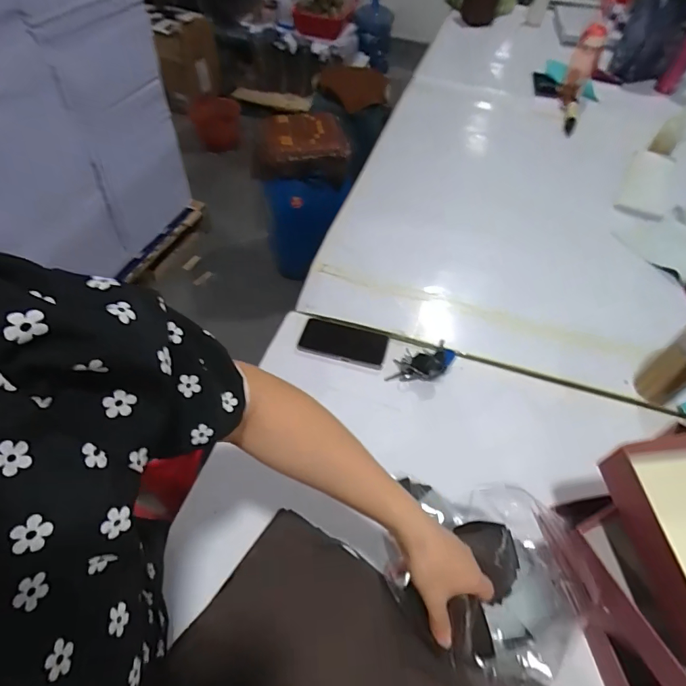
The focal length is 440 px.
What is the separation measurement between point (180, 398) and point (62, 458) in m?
0.100

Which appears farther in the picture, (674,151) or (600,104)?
(600,104)

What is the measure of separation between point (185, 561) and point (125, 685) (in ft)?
1.405

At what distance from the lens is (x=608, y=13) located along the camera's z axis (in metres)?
2.008

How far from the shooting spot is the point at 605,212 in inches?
47.79

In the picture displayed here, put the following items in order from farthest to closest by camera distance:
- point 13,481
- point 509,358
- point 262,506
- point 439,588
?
point 509,358 → point 262,506 → point 439,588 → point 13,481

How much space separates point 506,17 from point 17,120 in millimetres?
2305

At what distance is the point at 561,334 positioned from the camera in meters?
0.944

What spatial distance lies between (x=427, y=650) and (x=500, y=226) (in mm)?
1072

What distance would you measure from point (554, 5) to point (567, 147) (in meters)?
1.241

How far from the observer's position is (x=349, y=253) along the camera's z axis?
1088mm

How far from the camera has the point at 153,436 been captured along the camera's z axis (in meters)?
0.258

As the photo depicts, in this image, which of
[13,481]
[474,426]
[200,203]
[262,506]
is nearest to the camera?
[13,481]

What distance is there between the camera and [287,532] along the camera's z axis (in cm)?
58.7

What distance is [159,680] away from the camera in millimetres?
485

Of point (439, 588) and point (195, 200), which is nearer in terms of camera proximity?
point (439, 588)

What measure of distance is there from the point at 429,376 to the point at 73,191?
53.08 inches

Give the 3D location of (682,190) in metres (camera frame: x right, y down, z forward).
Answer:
(1.085, -0.487, 1.412)

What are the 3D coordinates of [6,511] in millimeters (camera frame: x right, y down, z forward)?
(-147, 74, 193)

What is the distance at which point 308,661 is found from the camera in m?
0.497

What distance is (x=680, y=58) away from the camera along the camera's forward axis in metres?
1.625

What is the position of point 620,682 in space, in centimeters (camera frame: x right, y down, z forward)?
(33.1, 40.5, 52.7)

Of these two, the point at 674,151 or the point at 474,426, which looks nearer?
the point at 474,426
